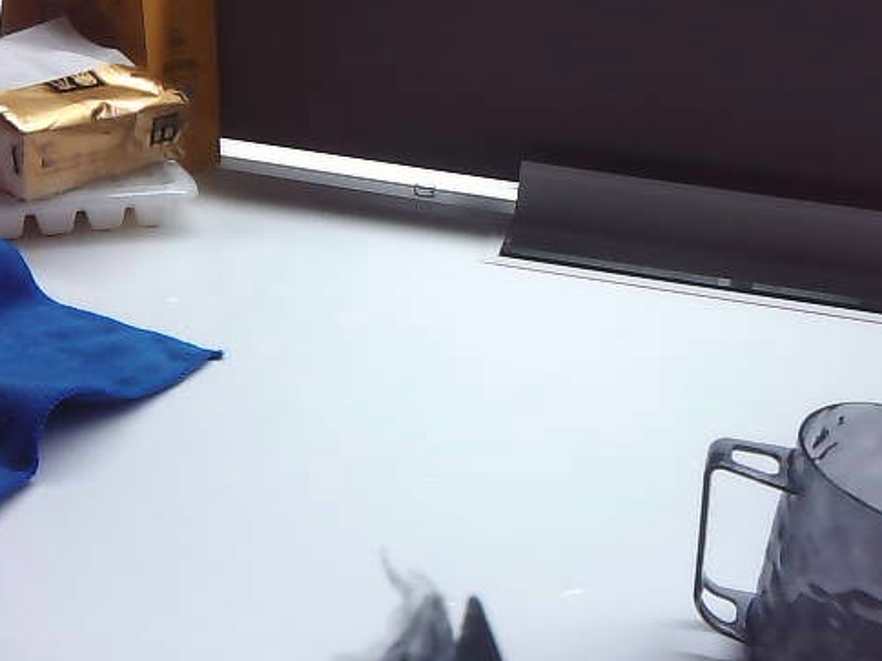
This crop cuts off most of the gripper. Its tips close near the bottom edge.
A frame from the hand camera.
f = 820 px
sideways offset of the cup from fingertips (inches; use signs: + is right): 4.6
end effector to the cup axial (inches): 4.7
